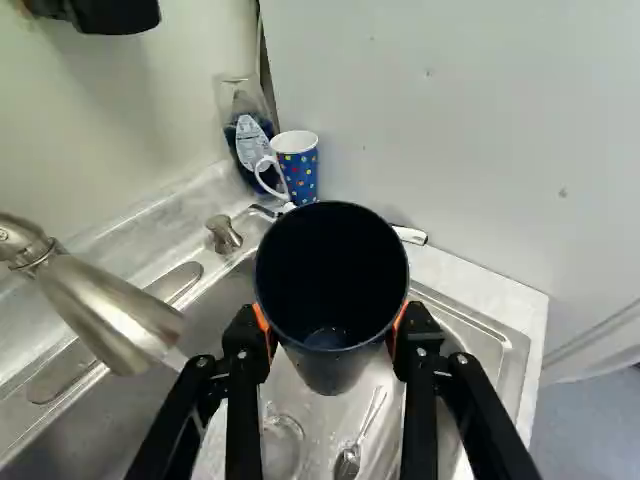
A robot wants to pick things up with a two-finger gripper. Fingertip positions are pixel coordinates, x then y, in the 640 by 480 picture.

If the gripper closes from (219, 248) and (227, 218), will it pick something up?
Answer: Yes

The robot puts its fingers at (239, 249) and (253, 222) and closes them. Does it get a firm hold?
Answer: No

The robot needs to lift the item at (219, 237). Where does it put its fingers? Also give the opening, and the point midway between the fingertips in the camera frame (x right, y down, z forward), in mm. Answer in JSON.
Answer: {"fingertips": [[199, 237], [249, 231]], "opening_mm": 89, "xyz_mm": [-192, -27, 438]}

